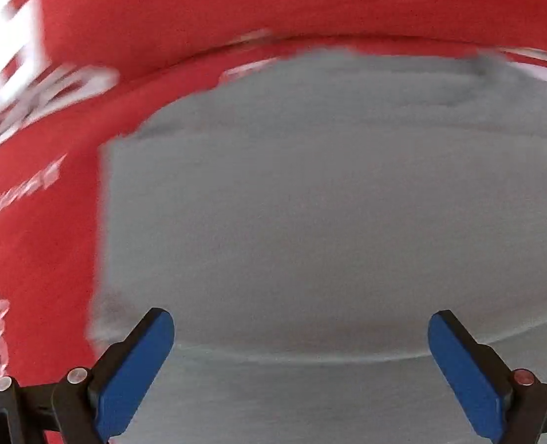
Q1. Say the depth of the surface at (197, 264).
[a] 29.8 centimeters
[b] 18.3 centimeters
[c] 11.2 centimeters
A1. b

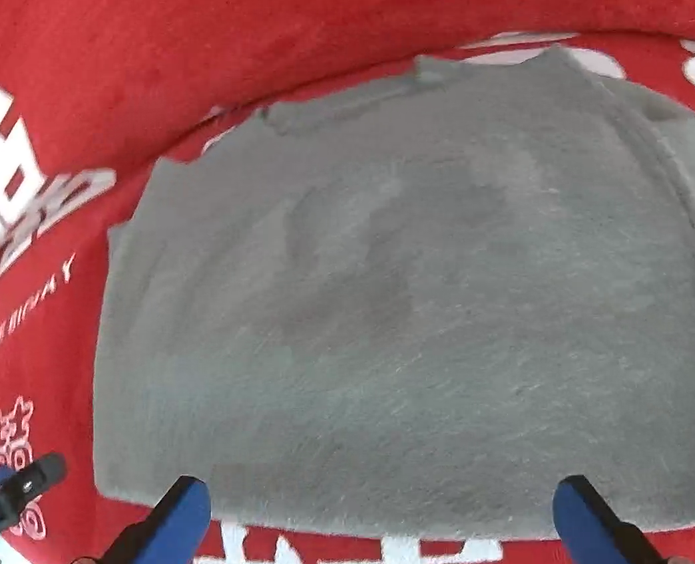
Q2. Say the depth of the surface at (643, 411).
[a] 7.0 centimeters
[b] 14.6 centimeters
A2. b

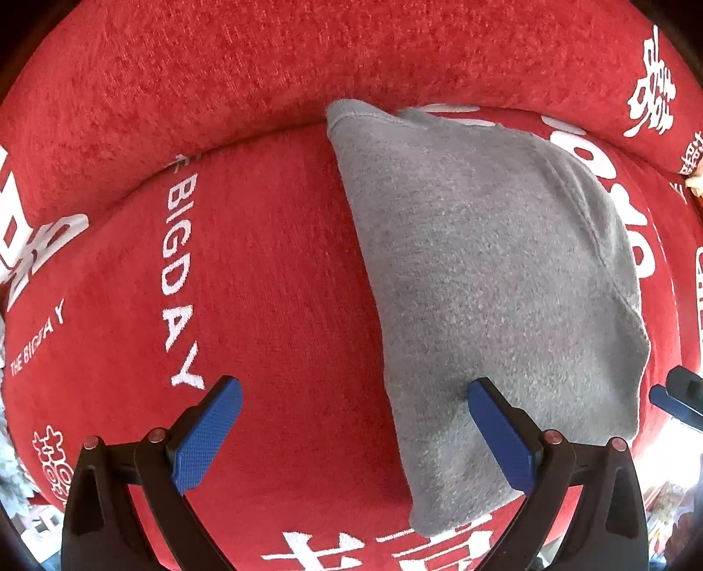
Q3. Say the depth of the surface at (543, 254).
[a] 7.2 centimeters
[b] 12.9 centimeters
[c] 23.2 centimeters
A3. b

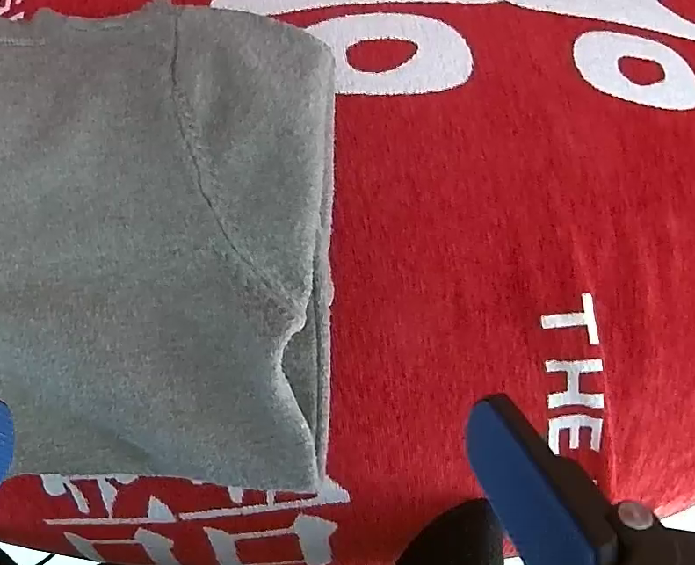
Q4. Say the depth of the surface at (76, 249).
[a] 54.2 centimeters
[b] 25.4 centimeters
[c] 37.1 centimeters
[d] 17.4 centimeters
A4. b

